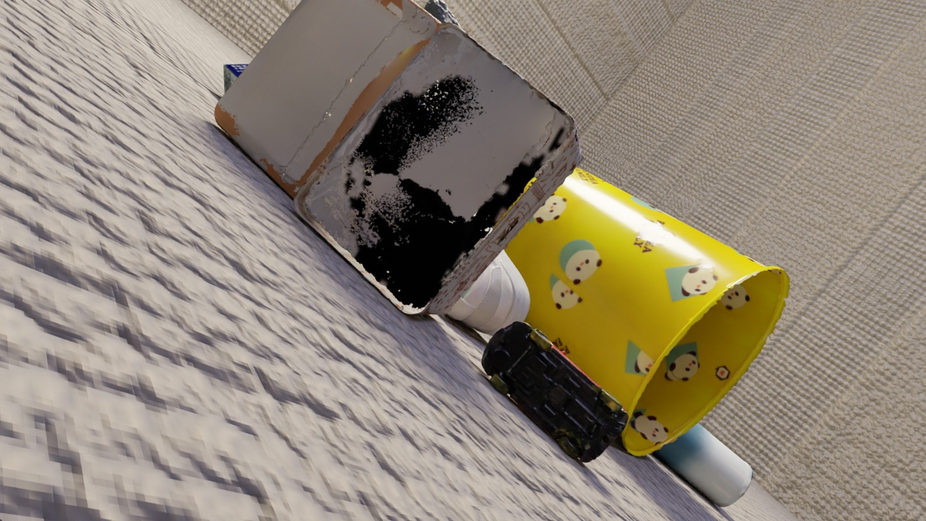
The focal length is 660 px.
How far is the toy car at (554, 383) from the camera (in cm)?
45.4
